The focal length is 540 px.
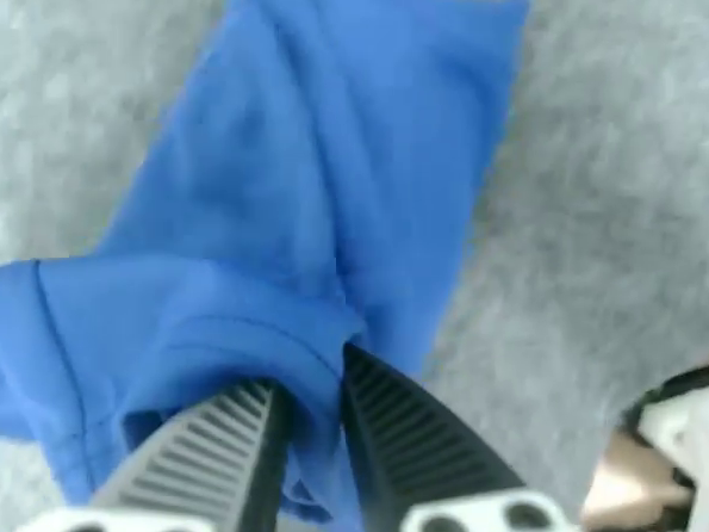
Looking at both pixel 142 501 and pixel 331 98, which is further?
pixel 331 98

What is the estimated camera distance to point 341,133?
146 mm

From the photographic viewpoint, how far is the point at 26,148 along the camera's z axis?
161mm

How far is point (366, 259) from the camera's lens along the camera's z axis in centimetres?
15.2

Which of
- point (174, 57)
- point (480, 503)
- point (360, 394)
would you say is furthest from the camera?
point (174, 57)

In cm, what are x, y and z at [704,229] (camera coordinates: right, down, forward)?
(10.1, -1.1, 15.8)

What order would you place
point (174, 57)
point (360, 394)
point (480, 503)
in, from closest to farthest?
1. point (480, 503)
2. point (360, 394)
3. point (174, 57)

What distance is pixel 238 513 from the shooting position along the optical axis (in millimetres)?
79

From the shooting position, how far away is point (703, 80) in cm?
14.6

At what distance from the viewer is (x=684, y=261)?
16.1 cm

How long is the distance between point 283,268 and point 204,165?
0.04m

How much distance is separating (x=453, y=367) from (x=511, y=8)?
0.11m

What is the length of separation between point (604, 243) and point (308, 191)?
8.8 cm

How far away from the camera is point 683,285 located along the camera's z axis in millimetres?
163

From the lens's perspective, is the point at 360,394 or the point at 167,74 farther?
the point at 167,74

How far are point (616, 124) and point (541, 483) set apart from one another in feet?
0.39

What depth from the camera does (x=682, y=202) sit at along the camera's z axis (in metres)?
0.16

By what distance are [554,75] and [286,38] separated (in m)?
0.07

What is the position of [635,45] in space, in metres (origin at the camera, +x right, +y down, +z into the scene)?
(0.074, -0.058, 0.143)

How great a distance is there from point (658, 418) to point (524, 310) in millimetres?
57

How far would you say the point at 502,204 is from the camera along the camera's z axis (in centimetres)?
15.8

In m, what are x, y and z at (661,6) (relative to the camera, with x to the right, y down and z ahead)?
(0.079, -0.067, 0.140)
